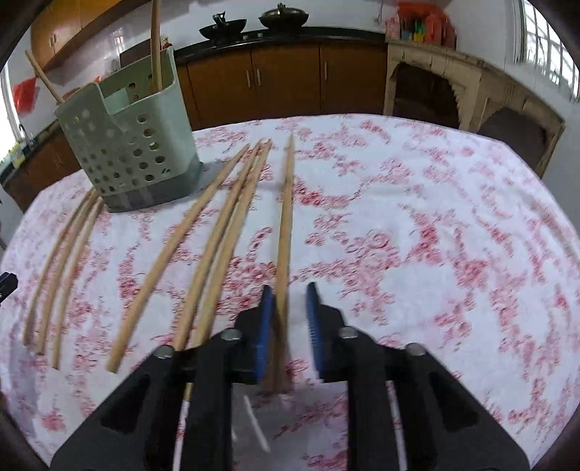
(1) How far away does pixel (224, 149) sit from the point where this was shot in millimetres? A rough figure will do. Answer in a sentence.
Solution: Seen from the camera, pixel (224, 149) lies at a depth of 259 millimeters.
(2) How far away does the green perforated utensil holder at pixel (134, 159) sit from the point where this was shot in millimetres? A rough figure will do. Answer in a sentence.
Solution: Seen from the camera, the green perforated utensil holder at pixel (134, 159) lies at a depth of 160 millimeters.
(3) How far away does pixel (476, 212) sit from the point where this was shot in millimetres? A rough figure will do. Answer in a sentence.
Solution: Seen from the camera, pixel (476, 212) lies at a depth of 169 millimeters.
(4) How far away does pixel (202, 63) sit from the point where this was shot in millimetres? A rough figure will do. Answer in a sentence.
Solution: Seen from the camera, pixel (202, 63) lies at a depth of 927 millimeters.
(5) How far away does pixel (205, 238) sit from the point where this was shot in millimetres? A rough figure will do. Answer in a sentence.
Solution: Seen from the camera, pixel (205, 238) lies at a depth of 167 millimeters.
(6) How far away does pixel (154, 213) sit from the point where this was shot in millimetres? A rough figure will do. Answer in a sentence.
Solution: Seen from the camera, pixel (154, 213) lies at a depth of 192 millimeters.
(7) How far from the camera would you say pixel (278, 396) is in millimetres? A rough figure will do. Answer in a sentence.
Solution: From the look of it, pixel (278, 396) is 94 millimeters from the camera.
